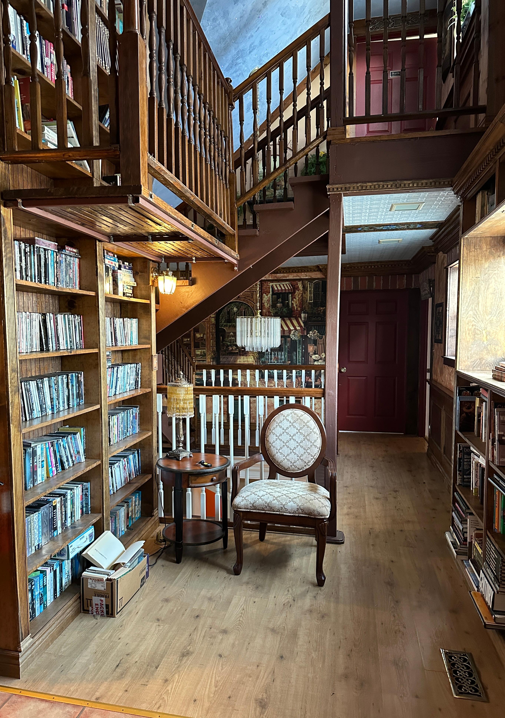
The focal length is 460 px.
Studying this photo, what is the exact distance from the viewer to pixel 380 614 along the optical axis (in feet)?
8.52

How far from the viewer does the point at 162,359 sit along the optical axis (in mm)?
6305

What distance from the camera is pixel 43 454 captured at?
248 centimetres

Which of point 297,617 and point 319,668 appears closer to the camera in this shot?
point 319,668

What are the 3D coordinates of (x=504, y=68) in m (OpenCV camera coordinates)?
(1.50, -1.73, 2.75)

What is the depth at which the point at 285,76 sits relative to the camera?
215 inches

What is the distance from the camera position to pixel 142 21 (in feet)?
5.70

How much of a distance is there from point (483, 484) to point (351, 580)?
41.1 inches

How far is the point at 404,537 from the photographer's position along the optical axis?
11.6 ft

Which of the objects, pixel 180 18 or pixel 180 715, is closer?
pixel 180 715

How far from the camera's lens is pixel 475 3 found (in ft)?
10.5

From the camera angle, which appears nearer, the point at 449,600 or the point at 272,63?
the point at 449,600

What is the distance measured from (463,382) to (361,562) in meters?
1.48

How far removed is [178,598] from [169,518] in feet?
3.71

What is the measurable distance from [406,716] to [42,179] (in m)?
2.95

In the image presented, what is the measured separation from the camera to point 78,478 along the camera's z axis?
9.63ft

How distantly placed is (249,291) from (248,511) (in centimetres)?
494

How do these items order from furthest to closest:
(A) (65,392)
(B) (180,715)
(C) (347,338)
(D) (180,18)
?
(C) (347,338) > (A) (65,392) > (D) (180,18) > (B) (180,715)

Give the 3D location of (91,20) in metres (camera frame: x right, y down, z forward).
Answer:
(-0.61, -1.28, 1.75)

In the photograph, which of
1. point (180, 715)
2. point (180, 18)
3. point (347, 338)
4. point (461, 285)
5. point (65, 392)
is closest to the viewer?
point (180, 715)

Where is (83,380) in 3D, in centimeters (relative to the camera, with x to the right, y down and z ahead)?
(-107, 13, 292)

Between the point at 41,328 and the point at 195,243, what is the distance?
1006mm

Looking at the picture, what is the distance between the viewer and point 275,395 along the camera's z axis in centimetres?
364
